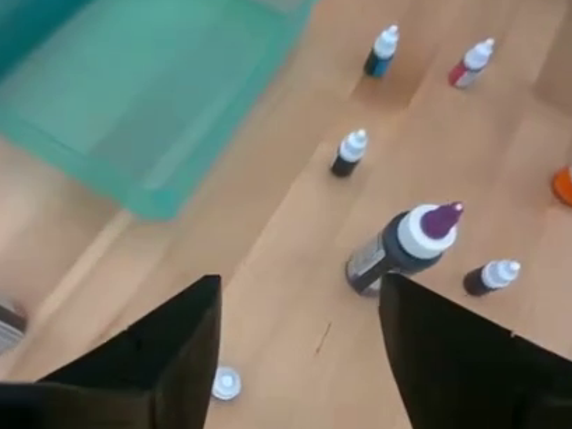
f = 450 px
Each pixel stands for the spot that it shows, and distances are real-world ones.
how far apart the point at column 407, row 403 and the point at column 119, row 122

30.2 cm

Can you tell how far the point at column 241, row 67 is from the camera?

37.8 cm

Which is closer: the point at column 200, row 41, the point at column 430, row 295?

the point at column 430, row 295

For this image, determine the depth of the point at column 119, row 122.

33.3 cm

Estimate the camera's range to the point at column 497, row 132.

41.0 cm

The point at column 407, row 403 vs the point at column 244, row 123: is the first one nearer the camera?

yes

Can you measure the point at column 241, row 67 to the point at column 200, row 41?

4.2 cm

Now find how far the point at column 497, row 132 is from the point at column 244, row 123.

22.3 cm

